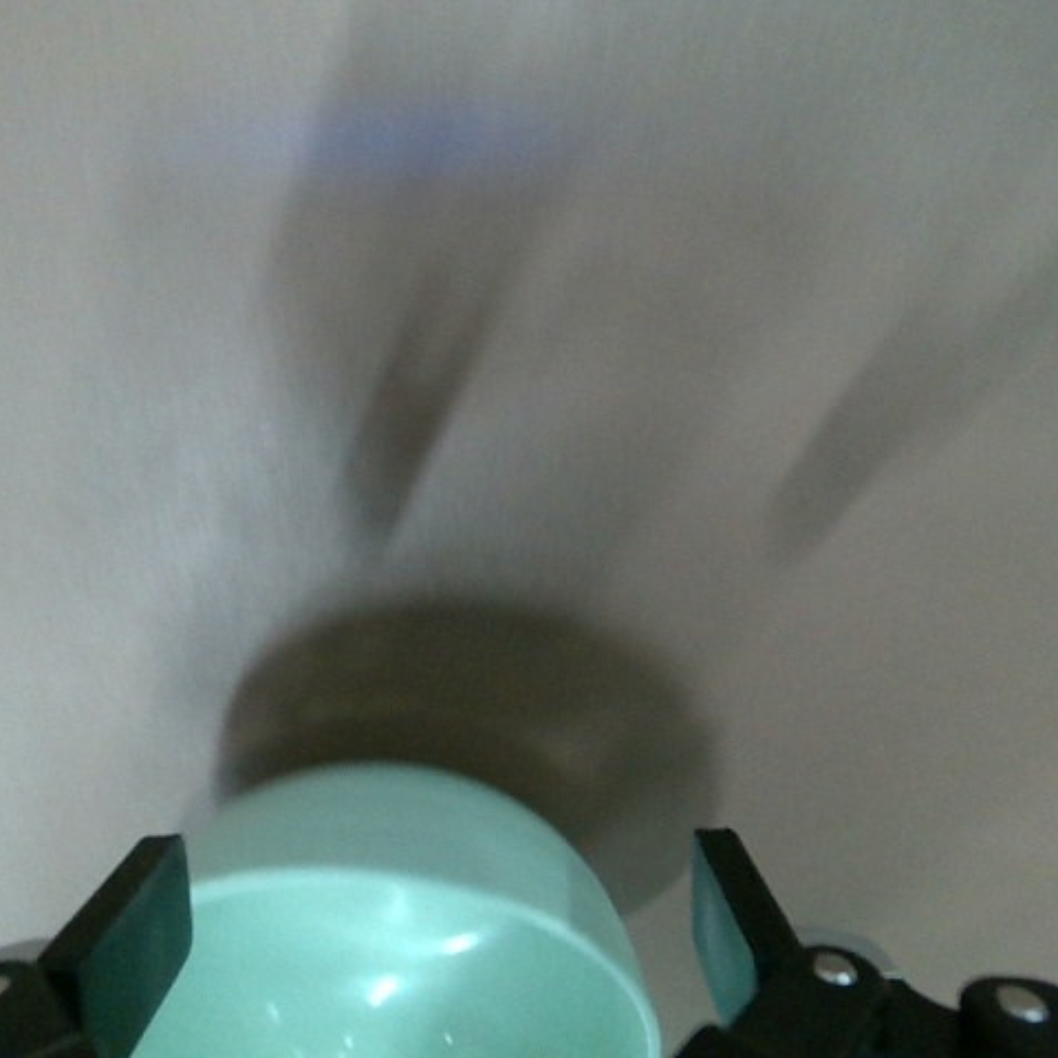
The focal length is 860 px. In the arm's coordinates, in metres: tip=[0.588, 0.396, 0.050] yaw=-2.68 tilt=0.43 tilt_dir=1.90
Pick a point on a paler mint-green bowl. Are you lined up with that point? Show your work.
Paler mint-green bowl: pixel (391, 909)
Spot straight below the gripper: (466, 675)
Offset right in the image ≈ -0.021 m
Offset up in the image ≈ -0.072 m
Image right, in the arm's axes = (cos(yaw), sin(yaw)) = (cos(-2.68), sin(-2.68)) = (-0.895, -0.445)
Image up, in the arm's axes = (-sin(yaw), cos(yaw)) = (0.445, -0.895)
Move = offset right · image right + offset up · image up = -0.021 · (-0.895, -0.445) + (-0.072) · (0.445, -0.895) = (-0.013, 0.074) m
Target = tip + move = (0.588, 0.396) + (-0.013, 0.074) = (0.575, 0.470) m
Distance to move = √((-0.013)² + 0.074²) = 0.075 m
Lined up (within 0.02 m)? 0.075 ≥ 0.02, so no
